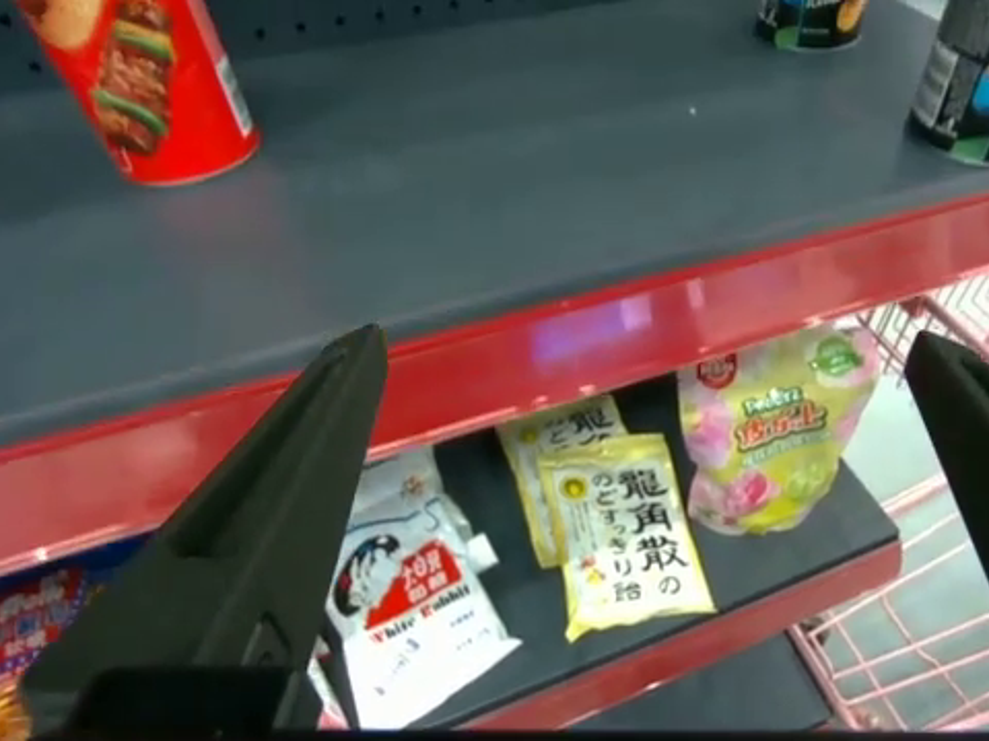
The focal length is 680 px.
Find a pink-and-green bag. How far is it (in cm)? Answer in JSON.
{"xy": [779, 420], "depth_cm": 57.1}
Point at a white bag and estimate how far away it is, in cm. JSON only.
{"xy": [406, 597], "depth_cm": 56.4}
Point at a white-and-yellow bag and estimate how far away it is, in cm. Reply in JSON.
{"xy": [633, 538], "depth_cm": 61.6}
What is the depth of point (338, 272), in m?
0.269
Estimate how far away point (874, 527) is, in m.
0.649
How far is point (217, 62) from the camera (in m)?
0.305
